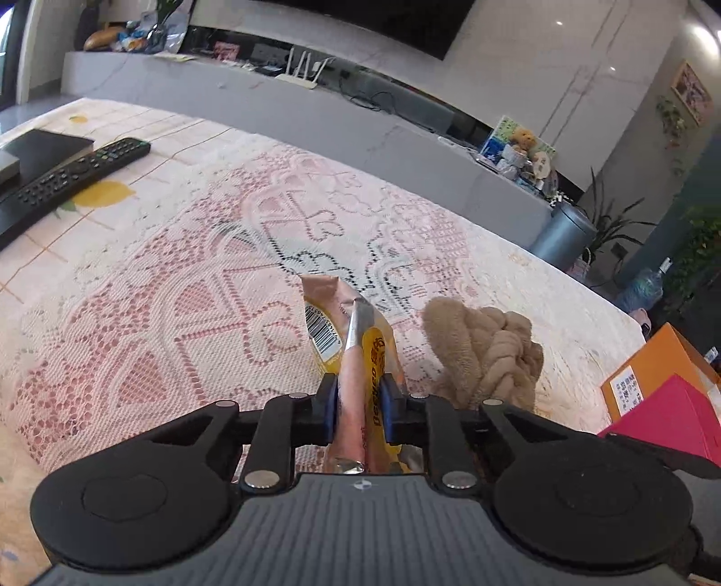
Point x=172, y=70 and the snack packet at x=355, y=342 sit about 1.82 m from each other.
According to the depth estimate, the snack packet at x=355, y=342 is 0.14 m from the camera.
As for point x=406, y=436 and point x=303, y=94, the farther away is point x=303, y=94.
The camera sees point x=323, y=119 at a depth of 1.36 m.
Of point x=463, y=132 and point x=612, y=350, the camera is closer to point x=612, y=350.
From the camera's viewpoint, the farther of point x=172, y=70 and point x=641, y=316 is point x=641, y=316.
